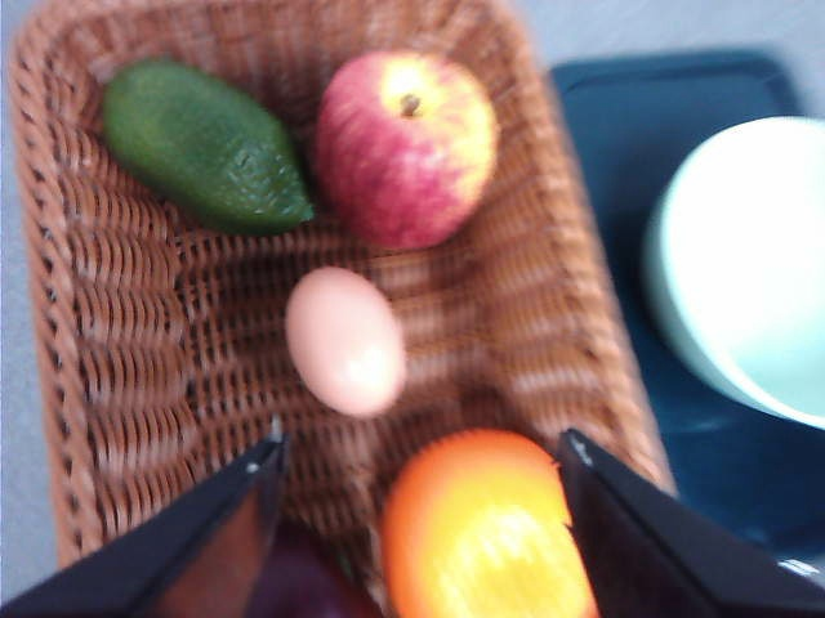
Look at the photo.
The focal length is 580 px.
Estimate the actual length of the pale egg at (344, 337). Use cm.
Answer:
About 6.0 centimeters.
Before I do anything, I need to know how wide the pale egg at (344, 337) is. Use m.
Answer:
About 0.042 meters.
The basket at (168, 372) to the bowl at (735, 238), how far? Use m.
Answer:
About 0.279 meters.
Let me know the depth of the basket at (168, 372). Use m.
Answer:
About 0.229 meters.
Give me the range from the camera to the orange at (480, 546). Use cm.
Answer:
About 18.9 centimeters.
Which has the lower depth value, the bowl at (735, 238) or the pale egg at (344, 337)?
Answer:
The pale egg.
